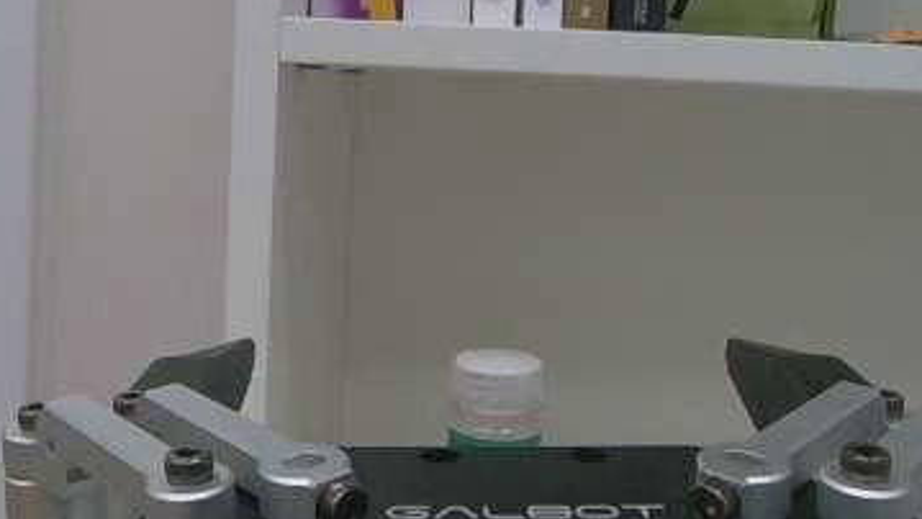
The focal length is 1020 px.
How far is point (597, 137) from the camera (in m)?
0.635
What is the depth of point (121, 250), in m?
0.662
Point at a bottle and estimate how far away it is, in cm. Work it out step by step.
Pixel: (496, 384)
Edges: (453, 399), (545, 399)
Span in the image = 545 − 453 = 92 px
True span ≈ 4.0 cm
Depth = focal length × true span ÷ span in the image = 1020 × 4.0 ÷ 92 = 44.3 cm
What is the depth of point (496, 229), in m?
0.640
